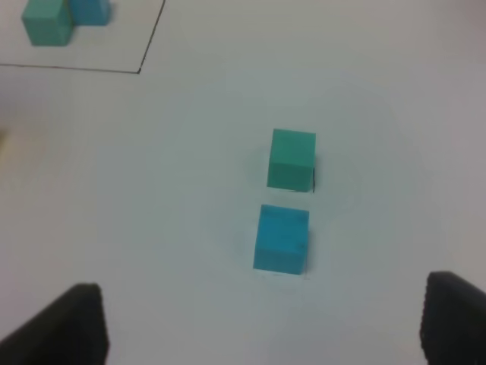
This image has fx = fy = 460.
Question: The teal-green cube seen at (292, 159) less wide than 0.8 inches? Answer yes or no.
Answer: No

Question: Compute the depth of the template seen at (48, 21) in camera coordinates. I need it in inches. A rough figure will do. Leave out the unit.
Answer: 20

